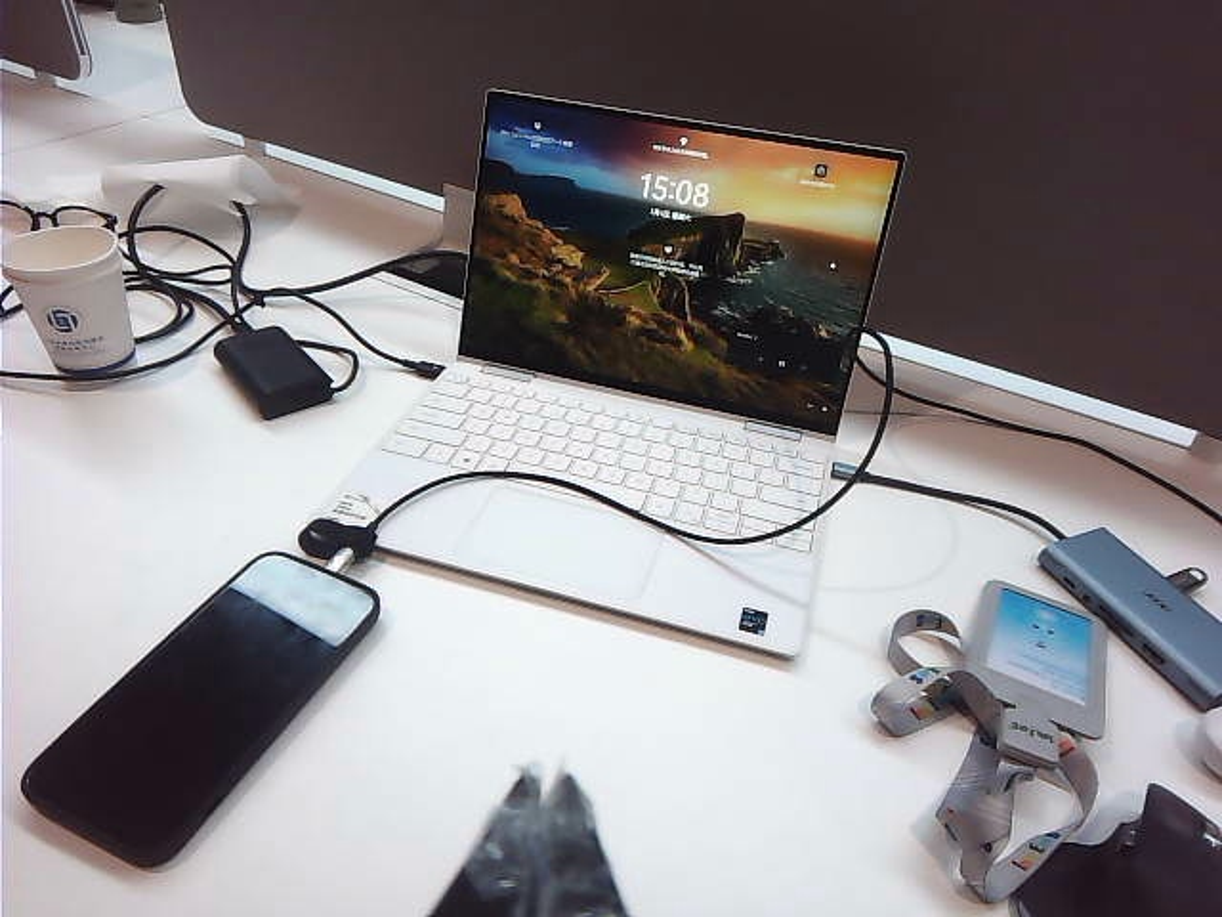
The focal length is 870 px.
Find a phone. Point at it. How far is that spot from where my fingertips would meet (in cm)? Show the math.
Where the fingertips would meet: pixel (541, 793), depth ≈ 9.6 cm
Phone: pixel (149, 759), depth ≈ 38.8 cm
Forward = object depth - fingertip depth = 38.8 - 9.6 = 29.2 cm
Right of the fingertips ≈ -20.1 cm
Down from the fingertips ≈ 9.8 cm
Straight-line distance = √(forward² + right² + down²) = √(29.2² + (-20.1)² + 9.8²) = 36.8 cm
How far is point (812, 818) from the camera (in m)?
0.395
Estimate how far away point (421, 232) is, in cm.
87.8
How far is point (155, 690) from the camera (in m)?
0.416
